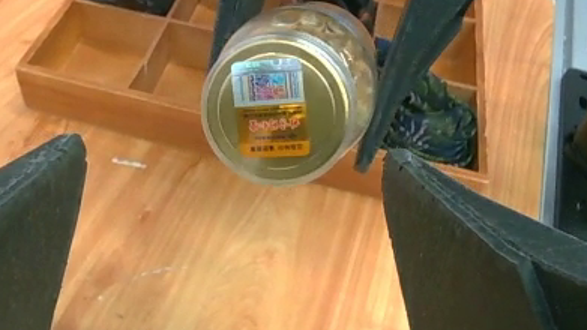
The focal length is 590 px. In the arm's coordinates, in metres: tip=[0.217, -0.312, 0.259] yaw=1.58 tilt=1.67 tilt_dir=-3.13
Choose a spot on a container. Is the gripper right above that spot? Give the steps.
Container: pixel (290, 84)
Where the gripper would land: (231, 163)
Gap right in the image: about 0.013 m
Gap up in the image: about 0.010 m
Image right, in the arm's axes = (cos(yaw), sin(yaw)) = (cos(1.58), sin(1.58)) = (-0.009, 1.000)
Image up, in the arm's axes = (-sin(yaw), cos(yaw)) = (-1.000, -0.009)
Move = gap right * image right + gap up * image up = 0.013 * (-0.009, 1.000) + 0.010 * (-1.000, -0.009) = (-0.010, 0.013) m
New position = tip + move = (0.217, -0.312) + (-0.010, 0.013) = (0.207, -0.299) m
Length of the move = sqrt((-0.010)^2 + 0.013^2) = 0.016 m
Lined up (within 0.02 m)? 0.016 < 0.02, so yes
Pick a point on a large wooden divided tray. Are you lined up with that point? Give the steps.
Large wooden divided tray: pixel (137, 90)
Where the gripper would land: (231, 163)
Gap right in the image: about -0.069 m
Gap up in the image: about 0.204 m
Image right, in the arm's axes = (cos(yaw), sin(yaw)) = (cos(1.58), sin(1.58)) = (-0.009, 1.000)
Image up, in the arm's axes = (-sin(yaw), cos(yaw)) = (-1.000, -0.009)
Move = gap right * image right + gap up * image up = -0.069 * (-0.009, 1.000) + 0.204 * (-1.000, -0.009) = (-0.203, -0.071) m
New position = tip + move = (0.217, -0.312) + (-0.203, -0.071) = (0.014, -0.383) m
Length of the move = sqrt((-0.203)^2 + (-0.071)^2) = 0.215 m
Lined up (within 0.02 m)? 0.215 >= 0.02, so no
